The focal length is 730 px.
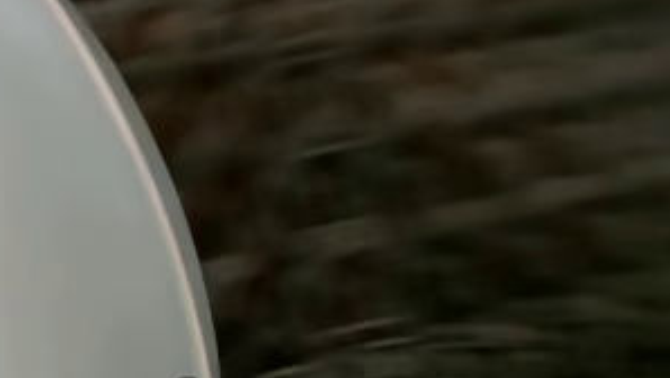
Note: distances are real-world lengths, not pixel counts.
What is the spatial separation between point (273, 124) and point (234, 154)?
0.03 meters

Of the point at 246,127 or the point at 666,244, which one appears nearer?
the point at 246,127

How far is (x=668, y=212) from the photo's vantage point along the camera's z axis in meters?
0.44

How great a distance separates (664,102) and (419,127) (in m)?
0.15

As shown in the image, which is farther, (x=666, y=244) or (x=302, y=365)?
(x=666, y=244)

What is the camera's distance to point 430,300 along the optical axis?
1.271 ft

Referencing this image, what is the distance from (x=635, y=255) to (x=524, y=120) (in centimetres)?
9.3

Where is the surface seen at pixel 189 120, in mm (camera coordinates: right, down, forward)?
(-75, -35, 366)

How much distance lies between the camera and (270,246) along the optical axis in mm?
368

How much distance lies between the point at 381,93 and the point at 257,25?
7.6 centimetres

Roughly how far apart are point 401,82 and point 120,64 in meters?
0.15

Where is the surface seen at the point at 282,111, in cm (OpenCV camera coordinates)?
(-2.8, -4.1, 38.0)

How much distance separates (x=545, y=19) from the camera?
1.428 ft

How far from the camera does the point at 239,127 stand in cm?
37.3

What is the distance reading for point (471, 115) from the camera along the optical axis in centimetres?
41.3

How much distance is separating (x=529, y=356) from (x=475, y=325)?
0.03 metres

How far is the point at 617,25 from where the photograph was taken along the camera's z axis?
44.7cm

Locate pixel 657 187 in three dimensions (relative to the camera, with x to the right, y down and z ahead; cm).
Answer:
(17.5, -0.2, 43.8)

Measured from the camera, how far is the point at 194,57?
370 millimetres

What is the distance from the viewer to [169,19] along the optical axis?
368 mm
